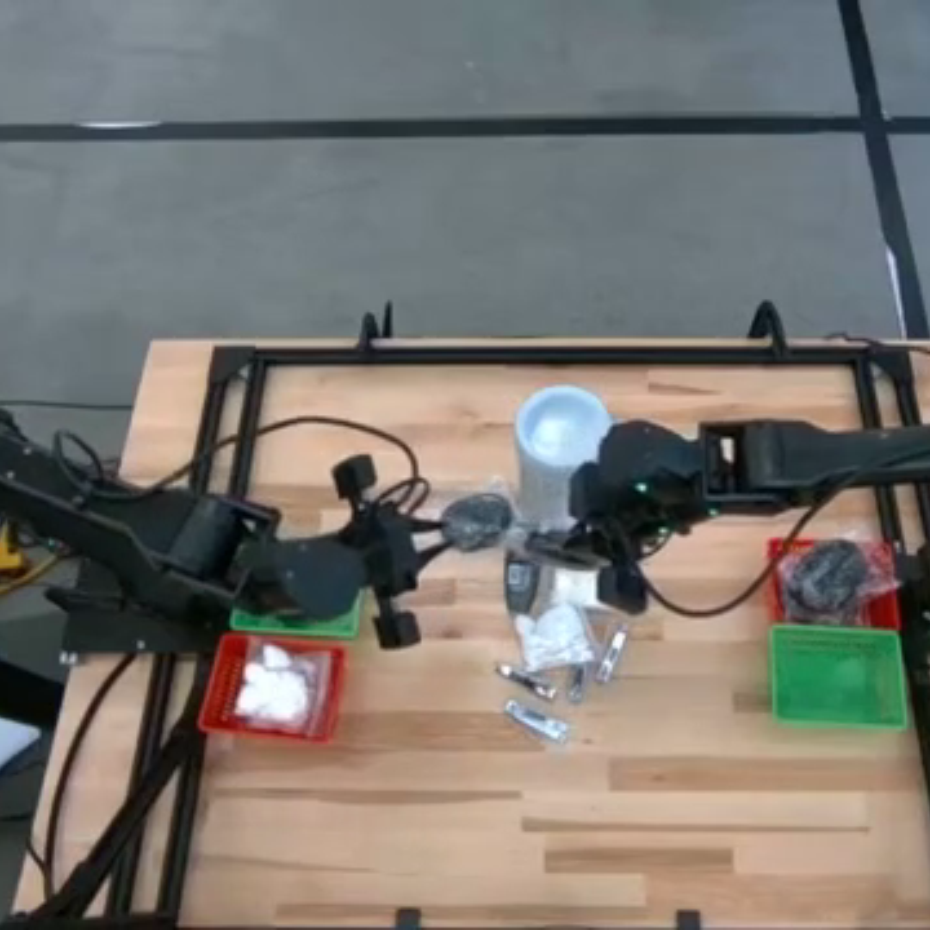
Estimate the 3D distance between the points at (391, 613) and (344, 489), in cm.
12.3
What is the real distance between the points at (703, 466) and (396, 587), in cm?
29.7
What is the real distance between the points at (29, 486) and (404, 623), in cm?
32.3
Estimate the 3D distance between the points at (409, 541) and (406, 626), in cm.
8.6
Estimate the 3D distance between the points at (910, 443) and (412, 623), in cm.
45.3
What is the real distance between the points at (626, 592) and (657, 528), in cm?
6.7
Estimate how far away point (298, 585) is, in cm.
62.3
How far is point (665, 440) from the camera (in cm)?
67.0
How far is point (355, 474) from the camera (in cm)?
75.1
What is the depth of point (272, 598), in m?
0.64
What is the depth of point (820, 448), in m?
0.68
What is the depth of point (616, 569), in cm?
76.6
